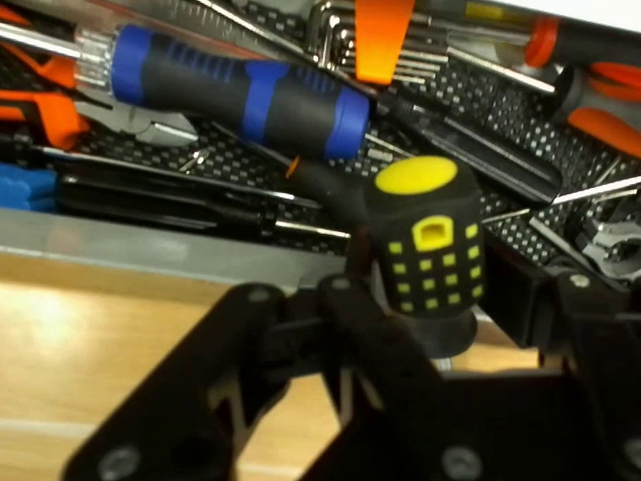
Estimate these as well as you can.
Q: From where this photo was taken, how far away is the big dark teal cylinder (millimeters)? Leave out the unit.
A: not visible
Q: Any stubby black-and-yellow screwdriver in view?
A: yep
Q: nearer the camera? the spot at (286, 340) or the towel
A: not found
